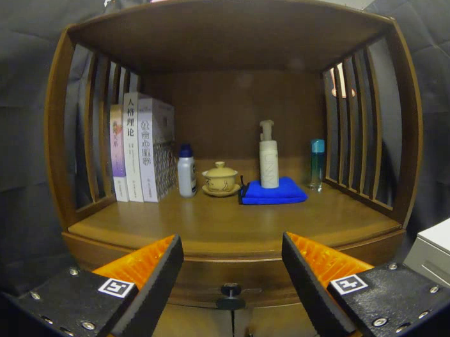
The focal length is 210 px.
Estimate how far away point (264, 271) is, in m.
0.222
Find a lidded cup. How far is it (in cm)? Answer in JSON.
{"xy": [220, 179], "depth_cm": 44.8}
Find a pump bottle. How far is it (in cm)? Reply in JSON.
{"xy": [268, 158], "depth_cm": 48.1}
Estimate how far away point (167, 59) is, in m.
0.440
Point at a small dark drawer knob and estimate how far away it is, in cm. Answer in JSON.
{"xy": [231, 292], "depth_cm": 21.5}
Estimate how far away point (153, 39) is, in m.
0.324
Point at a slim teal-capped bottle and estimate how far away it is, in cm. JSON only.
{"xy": [318, 164], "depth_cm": 47.4}
